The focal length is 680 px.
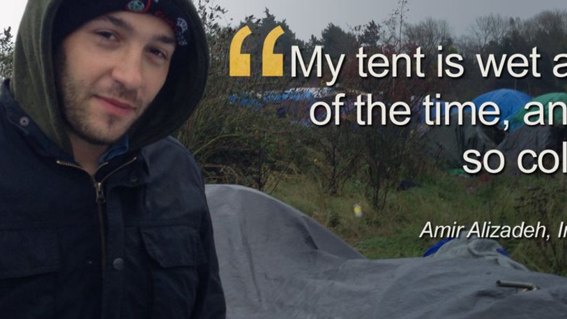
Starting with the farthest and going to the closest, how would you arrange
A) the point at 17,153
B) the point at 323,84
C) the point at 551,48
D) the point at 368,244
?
the point at 551,48
the point at 323,84
the point at 368,244
the point at 17,153

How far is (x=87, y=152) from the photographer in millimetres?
1540

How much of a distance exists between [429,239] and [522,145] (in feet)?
17.3

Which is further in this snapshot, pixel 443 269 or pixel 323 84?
pixel 323 84

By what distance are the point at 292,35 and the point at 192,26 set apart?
58.1 ft

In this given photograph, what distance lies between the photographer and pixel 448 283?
3.16 meters

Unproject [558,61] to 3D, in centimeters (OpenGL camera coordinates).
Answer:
(426, 152, -1073)

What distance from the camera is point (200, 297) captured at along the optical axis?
1737 mm

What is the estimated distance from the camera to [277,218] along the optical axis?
4.23 meters

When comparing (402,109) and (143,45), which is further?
(402,109)

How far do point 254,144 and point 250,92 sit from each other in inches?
27.2

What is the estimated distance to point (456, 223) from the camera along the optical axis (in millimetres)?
6154

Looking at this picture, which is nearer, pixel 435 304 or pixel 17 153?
pixel 17 153

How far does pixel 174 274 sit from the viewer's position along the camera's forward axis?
158 centimetres

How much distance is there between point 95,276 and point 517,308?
183cm

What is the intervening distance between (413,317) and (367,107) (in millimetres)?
4779

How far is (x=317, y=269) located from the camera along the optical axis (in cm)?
392

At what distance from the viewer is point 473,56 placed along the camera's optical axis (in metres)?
19.7

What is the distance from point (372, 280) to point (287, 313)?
474mm

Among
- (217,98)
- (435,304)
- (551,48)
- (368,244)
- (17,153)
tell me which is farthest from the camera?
(551,48)

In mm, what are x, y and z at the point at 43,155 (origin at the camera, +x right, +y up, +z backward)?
(-500, 9, -1394)

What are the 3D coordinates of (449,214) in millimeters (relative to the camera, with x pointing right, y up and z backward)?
(1533, -509, -6375)

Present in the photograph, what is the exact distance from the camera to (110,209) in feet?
4.83
